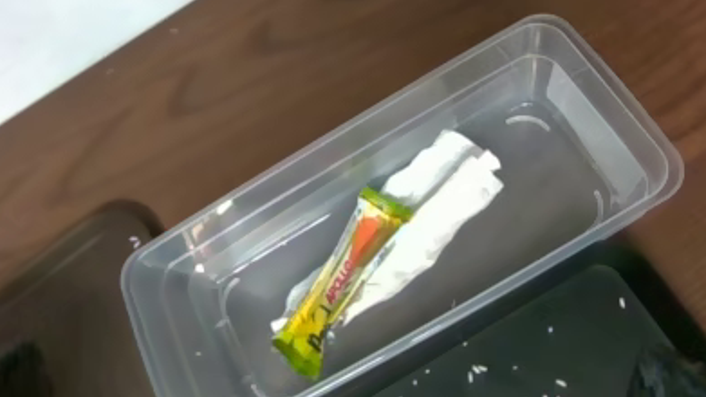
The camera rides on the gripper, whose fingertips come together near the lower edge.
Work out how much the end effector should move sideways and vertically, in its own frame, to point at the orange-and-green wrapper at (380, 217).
32 millimetres to the right; 131 millimetres down.
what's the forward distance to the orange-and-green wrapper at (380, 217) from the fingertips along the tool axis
301 millimetres.
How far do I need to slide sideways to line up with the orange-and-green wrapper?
32 millimetres to the right.
